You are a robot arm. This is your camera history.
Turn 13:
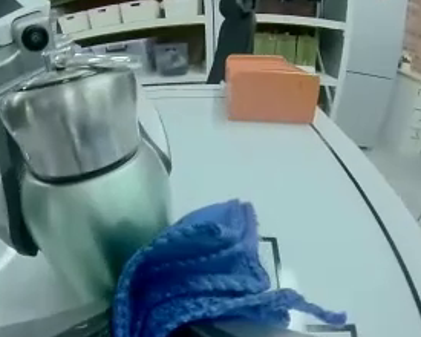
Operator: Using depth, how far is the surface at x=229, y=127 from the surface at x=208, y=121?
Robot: 4.2 centimetres
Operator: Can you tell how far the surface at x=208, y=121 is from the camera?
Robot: 39.9 centimetres
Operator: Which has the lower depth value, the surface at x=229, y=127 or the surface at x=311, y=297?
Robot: the surface at x=311, y=297
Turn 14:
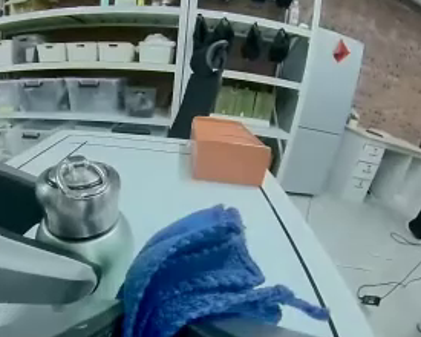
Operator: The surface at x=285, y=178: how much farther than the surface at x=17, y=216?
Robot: 211.5 centimetres
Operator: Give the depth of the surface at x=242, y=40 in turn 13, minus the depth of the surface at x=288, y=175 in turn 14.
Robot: -136.9 centimetres
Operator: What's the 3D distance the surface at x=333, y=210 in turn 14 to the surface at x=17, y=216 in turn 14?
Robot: 258.9 centimetres
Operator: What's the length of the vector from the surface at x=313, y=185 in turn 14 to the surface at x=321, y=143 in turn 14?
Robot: 44.3 centimetres
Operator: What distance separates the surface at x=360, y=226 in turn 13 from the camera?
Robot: 20.0 centimetres
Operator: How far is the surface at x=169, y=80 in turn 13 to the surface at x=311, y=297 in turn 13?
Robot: 176.4 centimetres
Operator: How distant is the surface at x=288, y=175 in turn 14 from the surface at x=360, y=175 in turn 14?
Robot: 86.8 centimetres
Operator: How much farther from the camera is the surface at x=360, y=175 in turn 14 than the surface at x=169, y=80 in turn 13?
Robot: 68.5 centimetres
